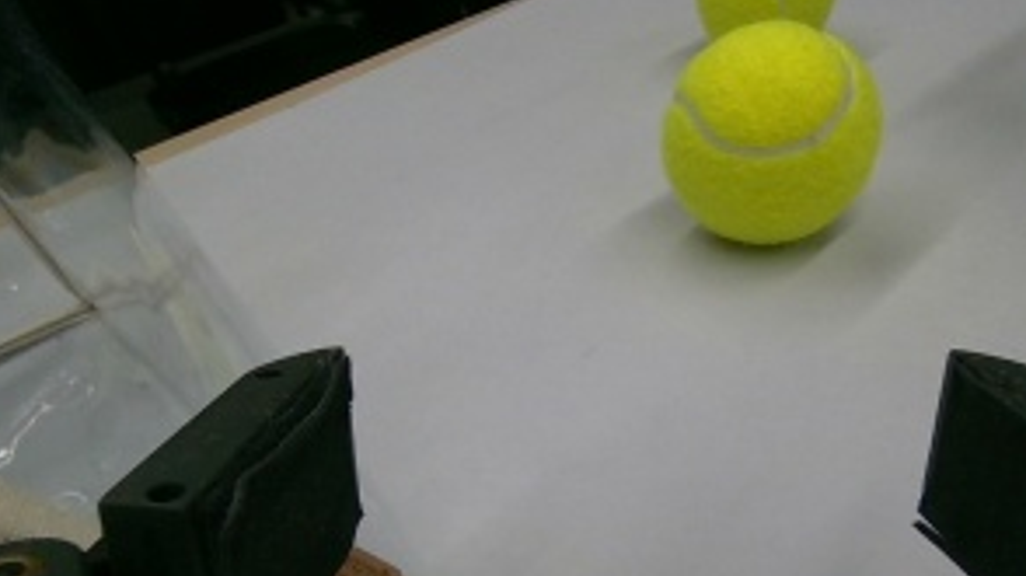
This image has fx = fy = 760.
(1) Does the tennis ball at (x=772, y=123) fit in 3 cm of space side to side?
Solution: no
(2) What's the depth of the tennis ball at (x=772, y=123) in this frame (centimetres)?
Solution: 21.1
